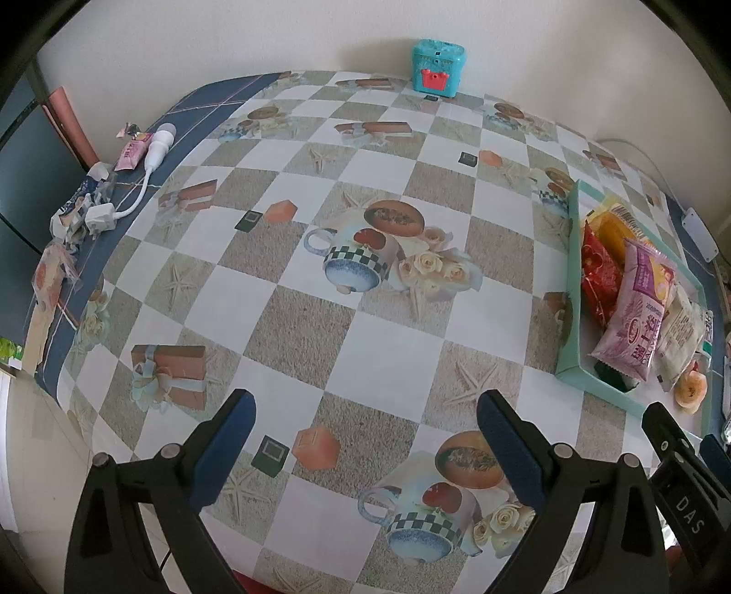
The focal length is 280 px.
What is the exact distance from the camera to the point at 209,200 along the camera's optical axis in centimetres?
25.6

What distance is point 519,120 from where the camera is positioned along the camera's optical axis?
318 millimetres

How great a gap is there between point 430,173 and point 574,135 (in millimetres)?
346

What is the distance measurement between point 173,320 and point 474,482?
0.267m

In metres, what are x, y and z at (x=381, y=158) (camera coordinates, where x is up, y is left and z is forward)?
(0.168, -0.019, 0.269)

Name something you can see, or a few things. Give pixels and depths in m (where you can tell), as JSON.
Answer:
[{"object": "pink pack", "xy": [644, 311]}, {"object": "teal toy box", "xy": [439, 69]}, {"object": "tray", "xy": [571, 293], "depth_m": 0.188}]

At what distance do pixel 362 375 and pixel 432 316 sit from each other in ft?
0.217

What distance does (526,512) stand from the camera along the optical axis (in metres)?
0.139

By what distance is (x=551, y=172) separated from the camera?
10.49 inches

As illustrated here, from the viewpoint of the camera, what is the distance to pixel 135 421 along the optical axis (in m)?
0.169

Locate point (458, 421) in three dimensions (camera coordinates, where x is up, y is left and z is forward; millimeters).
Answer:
(-71, -63, 171)

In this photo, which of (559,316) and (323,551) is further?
(559,316)

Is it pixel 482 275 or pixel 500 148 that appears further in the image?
pixel 500 148

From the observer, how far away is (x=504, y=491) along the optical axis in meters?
0.148

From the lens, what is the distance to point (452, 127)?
296mm

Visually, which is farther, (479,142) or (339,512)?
(479,142)

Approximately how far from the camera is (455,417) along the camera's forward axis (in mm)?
172

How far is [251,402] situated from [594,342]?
259mm
